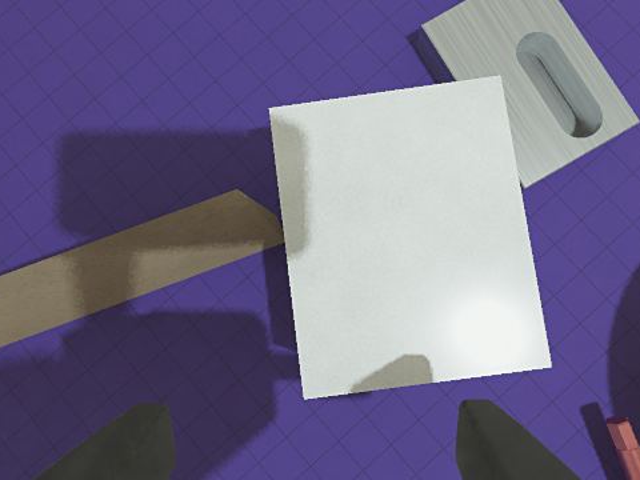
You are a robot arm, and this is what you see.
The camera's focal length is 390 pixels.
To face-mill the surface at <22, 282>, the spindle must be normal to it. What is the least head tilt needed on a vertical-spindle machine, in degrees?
78
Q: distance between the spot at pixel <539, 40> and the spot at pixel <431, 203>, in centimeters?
11
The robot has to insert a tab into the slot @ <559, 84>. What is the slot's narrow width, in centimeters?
2
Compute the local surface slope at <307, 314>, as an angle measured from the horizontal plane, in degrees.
0
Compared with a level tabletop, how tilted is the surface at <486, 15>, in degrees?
0
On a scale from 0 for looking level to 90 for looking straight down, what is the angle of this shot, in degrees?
82
